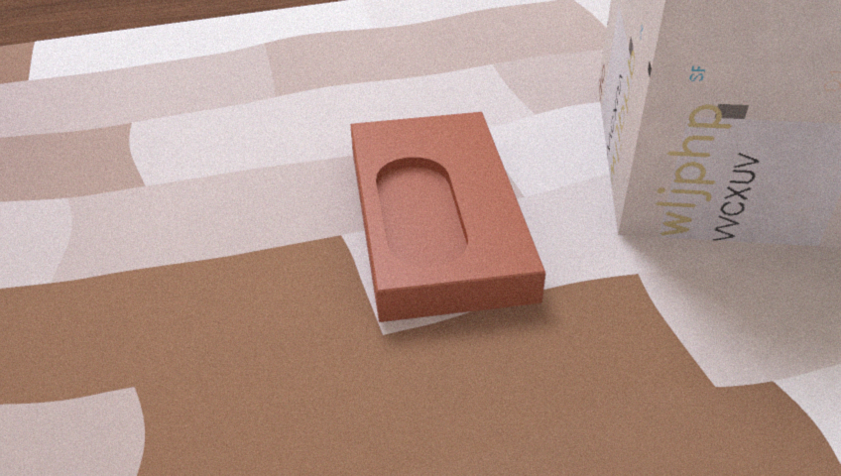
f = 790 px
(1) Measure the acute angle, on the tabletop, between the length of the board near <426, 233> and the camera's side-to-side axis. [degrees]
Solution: 81°
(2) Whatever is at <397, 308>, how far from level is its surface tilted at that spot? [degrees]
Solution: 90°
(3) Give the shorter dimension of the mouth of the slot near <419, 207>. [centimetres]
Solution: 2.5 cm
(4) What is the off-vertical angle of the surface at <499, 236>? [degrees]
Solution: 90°
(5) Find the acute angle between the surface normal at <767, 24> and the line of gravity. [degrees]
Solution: 90°
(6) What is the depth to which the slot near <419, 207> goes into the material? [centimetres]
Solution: 0.4 cm
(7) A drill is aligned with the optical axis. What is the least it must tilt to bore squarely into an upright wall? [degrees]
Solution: 41°
